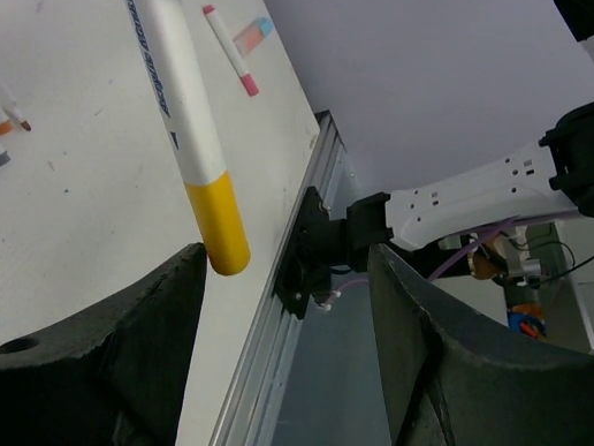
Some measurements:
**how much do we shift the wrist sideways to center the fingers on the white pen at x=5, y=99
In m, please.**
Left by 0.183m

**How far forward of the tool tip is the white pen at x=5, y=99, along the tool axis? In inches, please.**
5.4in

